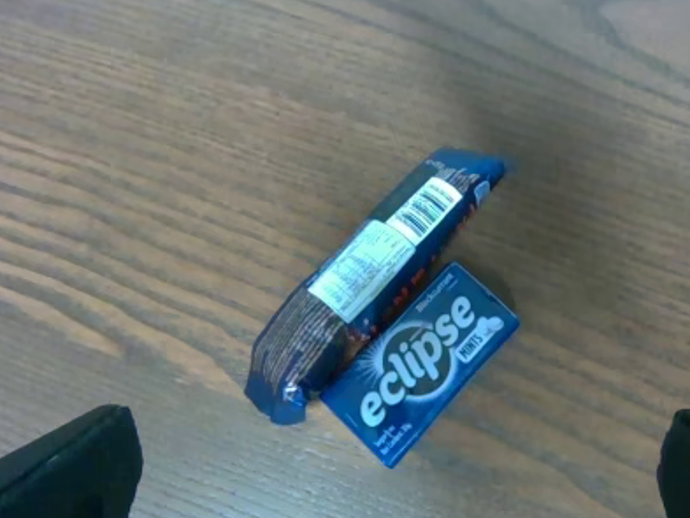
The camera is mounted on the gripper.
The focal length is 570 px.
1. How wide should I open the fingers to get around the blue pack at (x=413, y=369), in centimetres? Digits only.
3.5
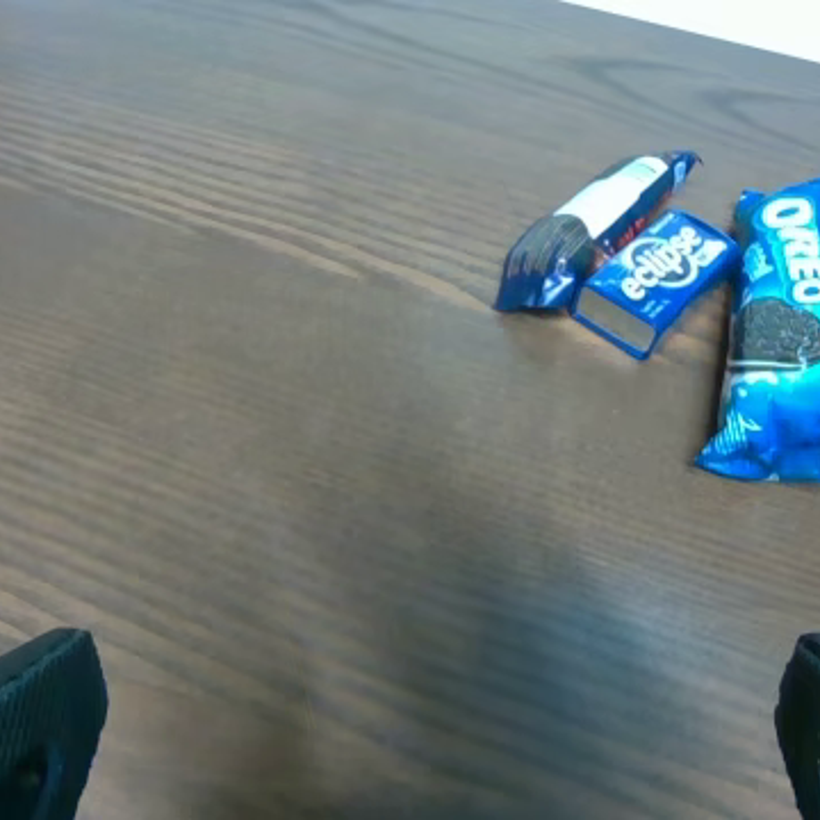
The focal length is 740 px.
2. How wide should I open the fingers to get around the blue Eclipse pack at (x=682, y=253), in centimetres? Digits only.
3.5
